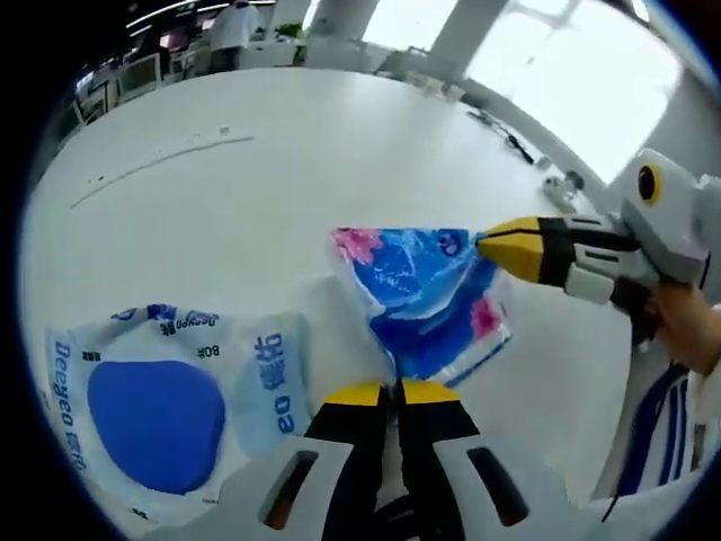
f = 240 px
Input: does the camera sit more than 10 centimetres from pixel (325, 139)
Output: yes
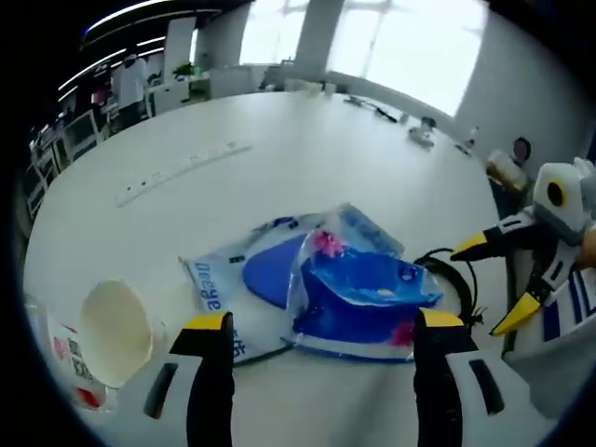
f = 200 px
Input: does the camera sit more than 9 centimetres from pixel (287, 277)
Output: yes
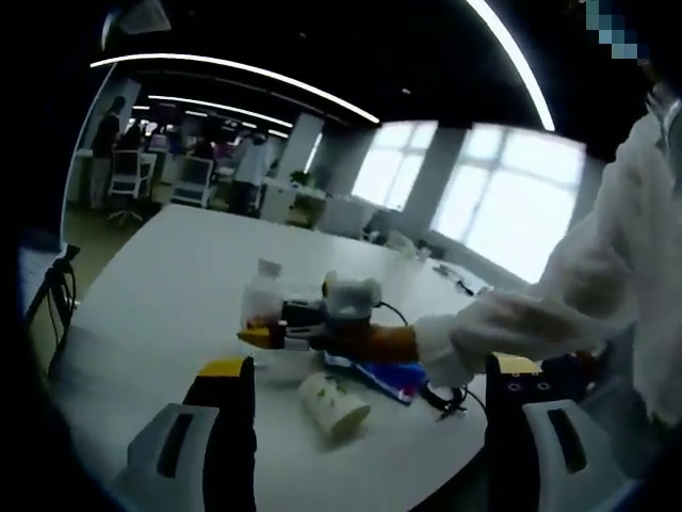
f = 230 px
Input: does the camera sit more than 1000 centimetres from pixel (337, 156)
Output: no
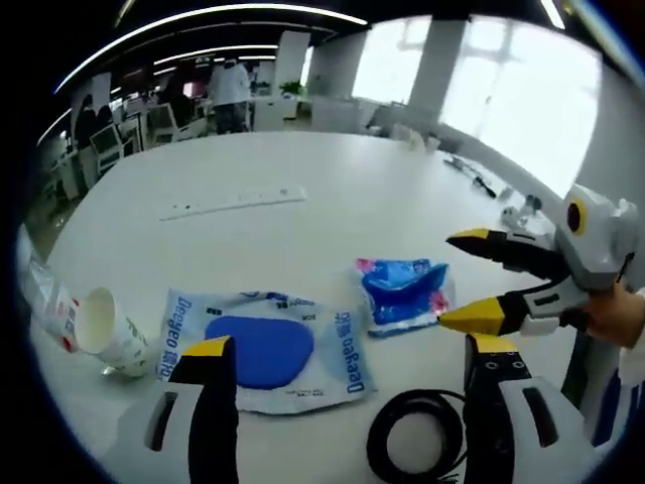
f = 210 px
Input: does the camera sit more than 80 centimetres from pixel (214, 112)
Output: yes
